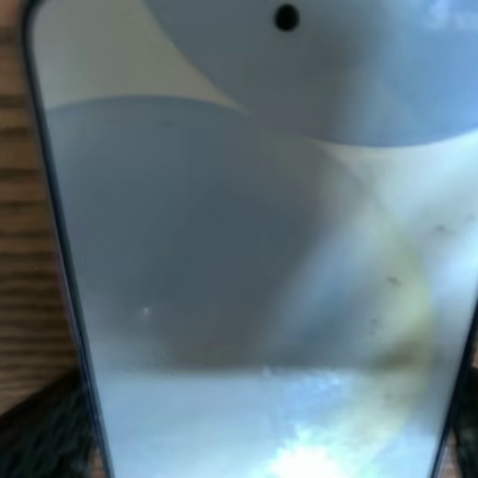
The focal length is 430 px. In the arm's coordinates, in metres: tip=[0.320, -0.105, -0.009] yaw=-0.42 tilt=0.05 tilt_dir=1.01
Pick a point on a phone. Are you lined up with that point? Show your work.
Phone: pixel (284, 266)
Where the gripper would land: (254, 393)
Error right in the image ≈ 0.005 m
Error up in the image ≈ 0.035 m
Image right, in the arm's axes = (cos(yaw), sin(yaw)) = (cos(-0.42), sin(-0.42)) = (0.913, -0.408)
Image up, in the arm's axes = (-sin(yaw), cos(yaw)) = (0.408, 0.913)
Move = error right × image right + error up × image up = 0.005 × (0.913, -0.408) + 0.035 × (0.408, 0.913) = (0.019, 0.030) m
Goal = tip + move = (0.320, -0.105) + (0.019, 0.030) = (0.339, -0.075) m
Length of the move = √(0.019² + 0.030²) = 0.036 m
Lined up (within 0.02 m)? 0.036 ≥ 0.02, so no
